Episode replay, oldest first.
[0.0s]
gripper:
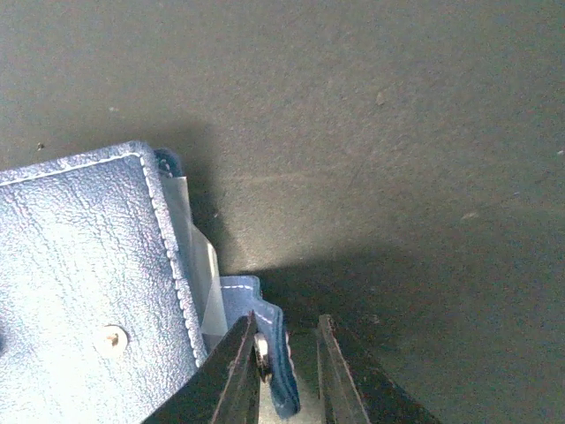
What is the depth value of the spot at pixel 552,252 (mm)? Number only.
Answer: 85
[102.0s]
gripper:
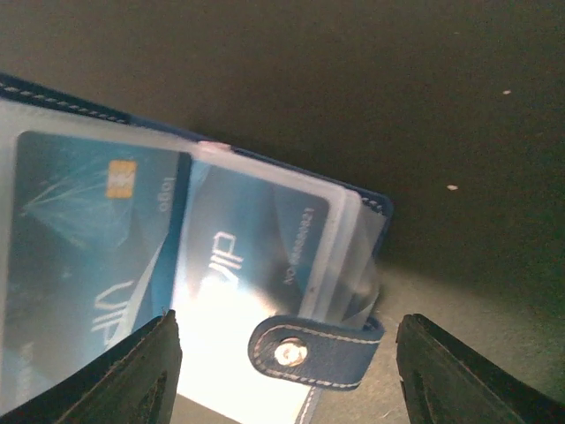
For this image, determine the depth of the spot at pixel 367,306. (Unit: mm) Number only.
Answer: 125
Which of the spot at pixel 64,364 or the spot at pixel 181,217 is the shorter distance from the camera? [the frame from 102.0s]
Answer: spot at pixel 64,364
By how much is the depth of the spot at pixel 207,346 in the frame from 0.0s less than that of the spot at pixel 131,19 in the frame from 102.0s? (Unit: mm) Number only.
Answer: 32
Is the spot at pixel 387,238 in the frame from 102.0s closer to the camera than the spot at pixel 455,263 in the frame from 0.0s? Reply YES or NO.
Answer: NO
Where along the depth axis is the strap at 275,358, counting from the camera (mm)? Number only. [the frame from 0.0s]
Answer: 90
